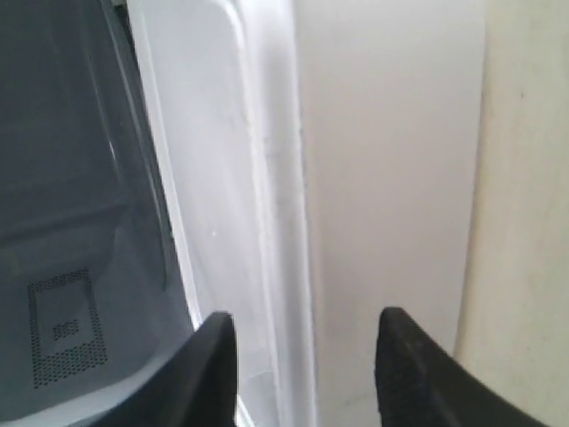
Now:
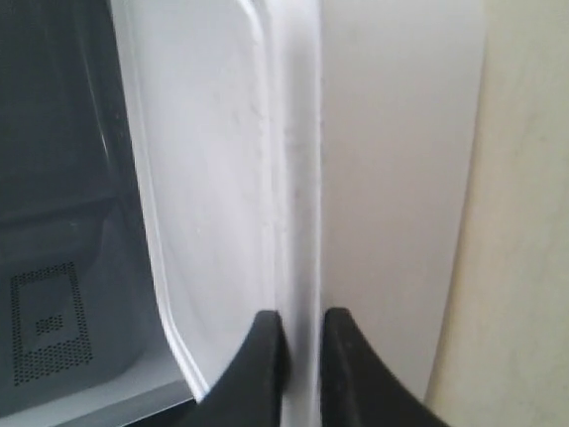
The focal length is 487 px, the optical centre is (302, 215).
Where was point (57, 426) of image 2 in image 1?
[75, 424]
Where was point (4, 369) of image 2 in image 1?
[23, 373]
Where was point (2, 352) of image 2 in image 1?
[21, 356]
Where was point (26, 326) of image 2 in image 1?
[43, 331]
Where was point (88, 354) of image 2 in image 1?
[103, 355]
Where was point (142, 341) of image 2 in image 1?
[154, 341]
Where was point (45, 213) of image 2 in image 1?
[58, 222]
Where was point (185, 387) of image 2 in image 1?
hidden
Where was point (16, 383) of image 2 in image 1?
[35, 386]
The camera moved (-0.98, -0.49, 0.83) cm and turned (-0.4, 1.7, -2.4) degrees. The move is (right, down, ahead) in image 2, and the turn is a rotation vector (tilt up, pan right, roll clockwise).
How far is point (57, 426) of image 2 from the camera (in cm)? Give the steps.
Match in image 1: (75, 424)
Lens distortion: small
Corrected for the turn = (75, 424) rotated by (0.4, -1.7, 2.4) degrees = (49, 413)
Disparity in y = 413 - 426 = -13 px
Pixels from centre = 413 - 215 = 198 px
Depth = (focal length * move down - pixels from centre * move ahead) / disparity = (487 * (-0.49) - 198 * 0.83) / (-13) = (-238.63 - 164.34) / (-13) = -402.97 / (-13) = 31.0 cm
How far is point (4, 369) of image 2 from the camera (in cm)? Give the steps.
Match in image 1: (23, 373)
Lens distortion: small
Corrected for the turn = (23, 373) rotated by (0.4, -1.7, 2.4) degrees = (-2, 360)
Disparity in y = 360 - 369 = -9 px, too small to triangulate
Depth: about 37.6 cm
